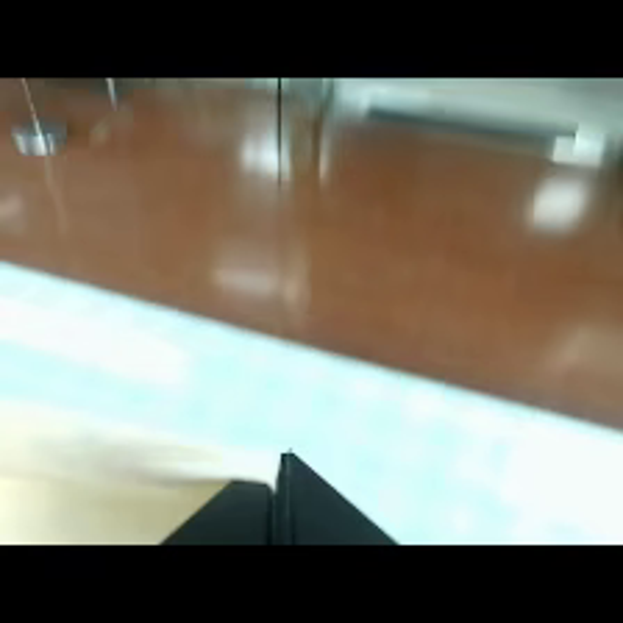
From the camera, how far is the spot at pixel <31, 126>? Answer in a sentence.
The depth of the spot at pixel <31, 126> is 135.5 cm.
Is the spot at pixel <515, 307> in excess of 60 cm from the lens? Yes or no?
Yes
What depth would a depth sensor at the camera report for the spot at pixel <293, 337>? Answer in a sentence.
The estimated depth of the spot at pixel <293, 337> from the camera is 94.3 cm.
Tell me which of the spot at pixel <599, 268> and the spot at pixel <468, 171> sits nearer to the lens. Answer in a sentence.
Between the spot at pixel <599, 268> and the spot at pixel <468, 171>, the lens is nearest to the spot at pixel <599, 268>.
